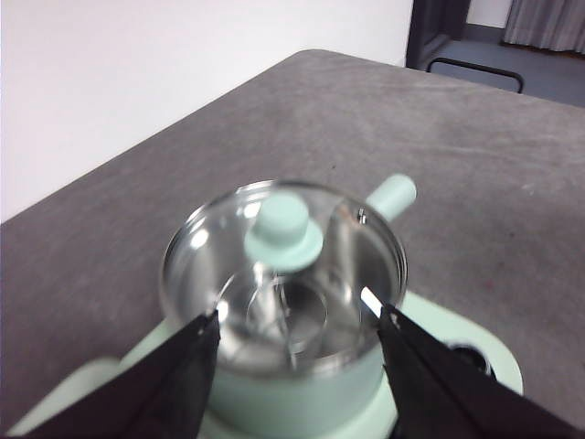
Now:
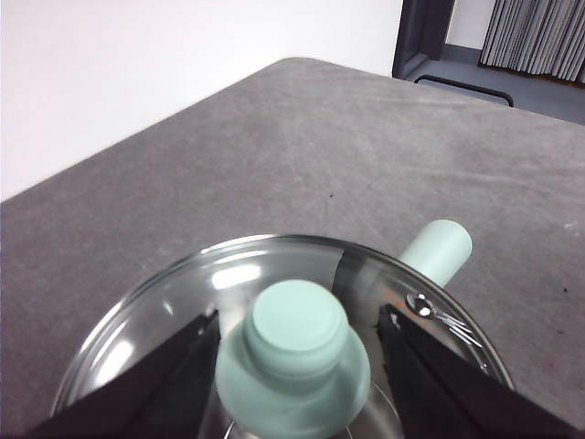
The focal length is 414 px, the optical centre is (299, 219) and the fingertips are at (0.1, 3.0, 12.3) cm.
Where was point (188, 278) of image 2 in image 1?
[233, 206]
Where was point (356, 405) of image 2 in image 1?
[312, 254]
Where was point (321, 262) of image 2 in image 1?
[308, 198]
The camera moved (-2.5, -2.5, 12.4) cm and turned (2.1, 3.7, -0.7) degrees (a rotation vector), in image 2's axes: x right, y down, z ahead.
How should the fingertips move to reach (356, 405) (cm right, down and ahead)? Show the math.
Match in image 1: (312, 254)
Lens distortion: small
With the camera's turn undone = (312, 254) rotated by (-2.1, -3.7, 0.7) degrees = (285, 269)
Disparity in y = 269 - 405 = -136 px
Pixels from centre = 269 - 219 = 50 px
Depth = (focal length · move down - pixels from centre · move ahead) / disparity = (414 · (-2.5) - 50 · 12.4) / (-136) = (-1035 - 620) / (-136) = -1655 / (-136) = 12.2 cm
Right of the camera = (x - centre x) · depth / focal length = (356 - 299) · 12.2 / 414 = 1.7 cm
Down from the camera = (y - centre y) · depth / focal length = (405 - 219) · 12.2 / 414 = 5.5 cm
Offset = (right, down, depth) - fingertips = (1.7, 5.5, 12.2) - (0.1, 3.0, 12.3) = (1.6, 2.5, -0.1) cm
Between the fingers? no
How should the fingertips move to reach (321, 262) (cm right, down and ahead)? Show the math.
Match in image 1: (308, 198)
Lens distortion: small
With the camera's turn undone = (308, 198) rotated by (-2.1, -3.7, 0.7) degrees = (281, 213)
Disparity in y = 213 - 262 = -49 px
Pixels from centre = 213 - 219 = -6 px
Depth = (focal length · move down - pixels from centre · move ahead) / disparity = (414 · (-2.5) - (-6) · 12.4) / (-49) = (-1035 - (-74.4)) / (-49) = -960.6 / (-49) = 19.6 cm
Right of the camera = (x - centre x) · depth / focal length = (321 - 299) · 19.6 / 414 = 1.0 cm
Down from the camera = (y - centre y) · depth / focal length = (262 - 219) · 19.6 / 414 = 2.0 cm
Offset = (right, down, depth) - fingertips = (1.0, 2.0, 19.6) - (0.1, 3.0, 12.3) = (0.9, -1.0, 7.3) cm
Between the fingers? no
